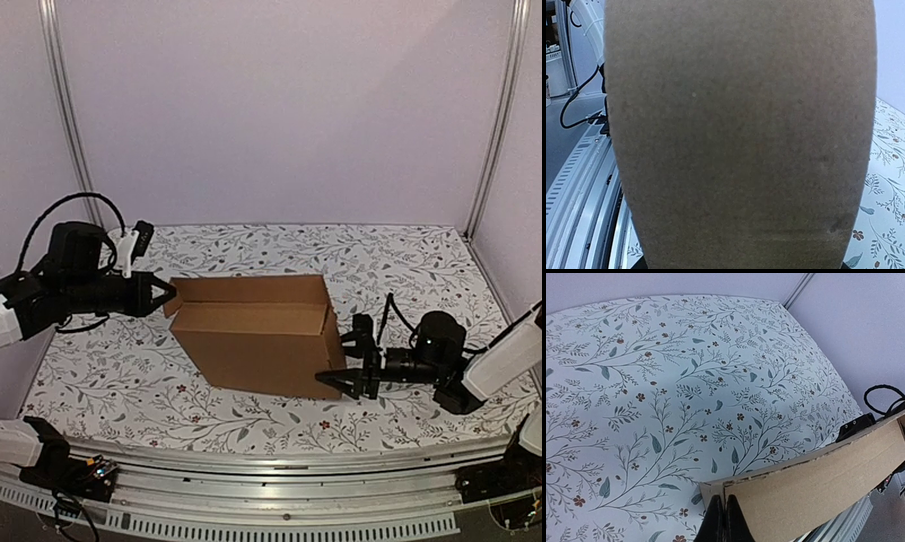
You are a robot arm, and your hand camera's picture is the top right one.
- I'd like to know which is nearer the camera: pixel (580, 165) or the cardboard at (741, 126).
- The cardboard at (741, 126)
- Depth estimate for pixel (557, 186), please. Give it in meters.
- Approx. 0.291 m
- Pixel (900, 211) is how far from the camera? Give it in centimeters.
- Approx. 24.0 cm
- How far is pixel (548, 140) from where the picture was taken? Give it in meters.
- Approx. 0.415 m
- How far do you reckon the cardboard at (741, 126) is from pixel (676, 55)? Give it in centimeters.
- Approx. 2.2 cm
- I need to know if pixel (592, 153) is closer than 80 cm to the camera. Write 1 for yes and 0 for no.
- 1
